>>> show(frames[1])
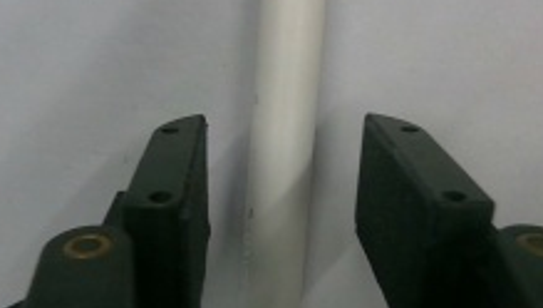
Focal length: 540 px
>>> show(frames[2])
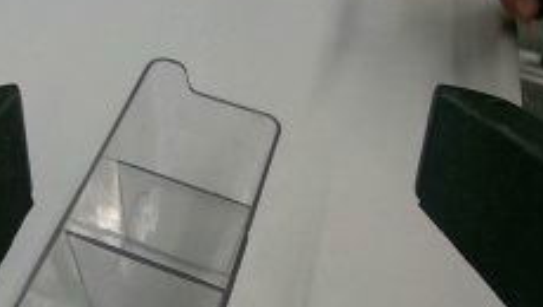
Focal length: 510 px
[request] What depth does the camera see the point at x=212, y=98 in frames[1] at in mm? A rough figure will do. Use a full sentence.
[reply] The estimated depth of the point at x=212, y=98 in frames[1] from the camera is 121 millimetres.
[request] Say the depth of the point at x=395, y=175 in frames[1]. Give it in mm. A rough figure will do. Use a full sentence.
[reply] The range from the camera to the point at x=395, y=175 in frames[1] is 88 millimetres.
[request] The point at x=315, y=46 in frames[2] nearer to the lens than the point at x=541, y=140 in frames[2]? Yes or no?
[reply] No.
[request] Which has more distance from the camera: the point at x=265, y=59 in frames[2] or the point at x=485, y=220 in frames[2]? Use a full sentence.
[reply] For the point at x=485, y=220 in frames[2] versus the point at x=265, y=59 in frames[2], the deeper object is the point at x=265, y=59 in frames[2].
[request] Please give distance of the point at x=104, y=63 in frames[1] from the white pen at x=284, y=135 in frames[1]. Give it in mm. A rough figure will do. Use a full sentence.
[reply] The segment joining the point at x=104, y=63 in frames[1] and the white pen at x=284, y=135 in frames[1] has a length of 45 millimetres.
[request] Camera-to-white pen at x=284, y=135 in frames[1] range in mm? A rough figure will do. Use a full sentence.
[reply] Measured from the camera, the white pen at x=284, y=135 in frames[1] is 110 millimetres away.
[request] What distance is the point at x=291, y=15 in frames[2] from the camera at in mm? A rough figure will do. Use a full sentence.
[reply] Along the camera's viewing axis, the point at x=291, y=15 in frames[2] is 402 millimetres out.
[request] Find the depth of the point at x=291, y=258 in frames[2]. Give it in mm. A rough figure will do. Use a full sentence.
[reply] The depth of the point at x=291, y=258 in frames[2] is 290 millimetres.
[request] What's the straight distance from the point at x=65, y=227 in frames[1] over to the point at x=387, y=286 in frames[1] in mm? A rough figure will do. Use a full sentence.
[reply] A straight line from the point at x=65, y=227 in frames[1] to the point at x=387, y=286 in frames[1] would be 73 millimetres long.
